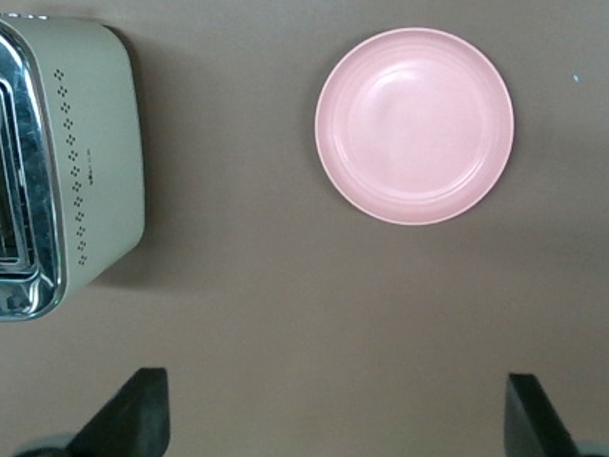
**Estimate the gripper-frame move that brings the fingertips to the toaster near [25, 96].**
Left by 10.0 inches, up by 4.2 inches and forward by 10.9 inches.

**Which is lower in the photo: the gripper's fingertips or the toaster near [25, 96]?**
The gripper's fingertips.

